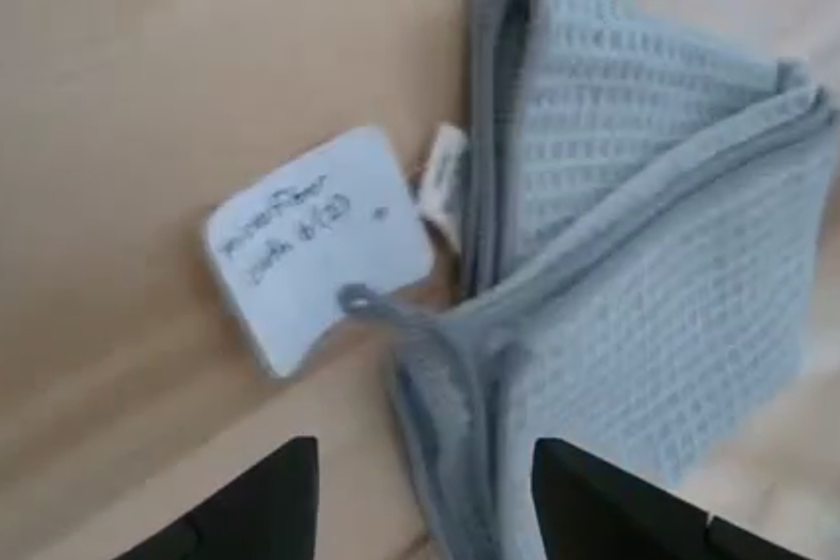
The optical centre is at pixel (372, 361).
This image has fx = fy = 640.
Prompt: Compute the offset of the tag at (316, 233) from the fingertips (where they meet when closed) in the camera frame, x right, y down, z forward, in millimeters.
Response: (-22, -45, 22)

